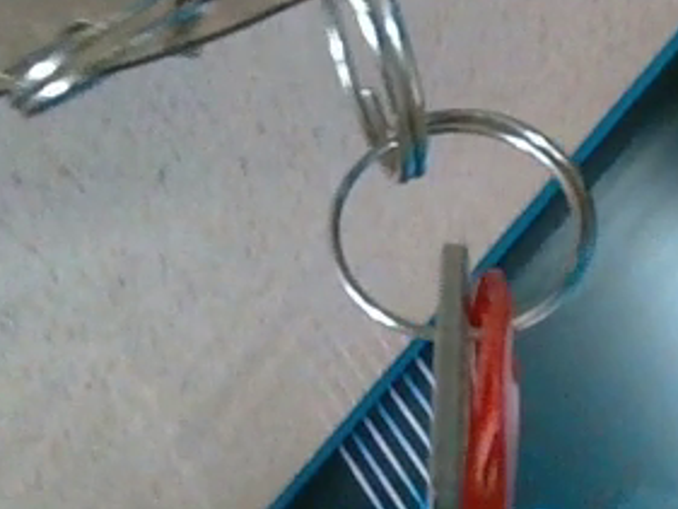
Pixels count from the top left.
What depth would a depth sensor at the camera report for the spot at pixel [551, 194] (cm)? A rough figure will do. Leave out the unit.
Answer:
64
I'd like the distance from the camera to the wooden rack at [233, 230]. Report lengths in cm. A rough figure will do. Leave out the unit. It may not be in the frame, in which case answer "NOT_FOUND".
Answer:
NOT_FOUND
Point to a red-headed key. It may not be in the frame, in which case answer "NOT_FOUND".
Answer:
[491, 375]
